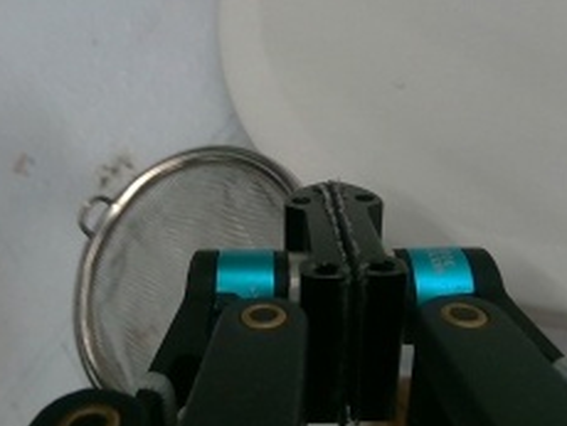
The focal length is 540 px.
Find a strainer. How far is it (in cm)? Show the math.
Position in the image: (203, 203)
Edge pixels: (77, 330), (255, 152)
Span in the image = sqrt((255 - 77)**2 + (330 - 152)**2) = 252 px
True span ~ 6.2 cm
Distance = focal length * true span / span in the image = 540 * 6.2 / 252 = 13.3 cm
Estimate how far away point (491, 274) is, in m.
0.076
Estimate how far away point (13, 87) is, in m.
0.226
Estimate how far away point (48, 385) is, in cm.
15.8
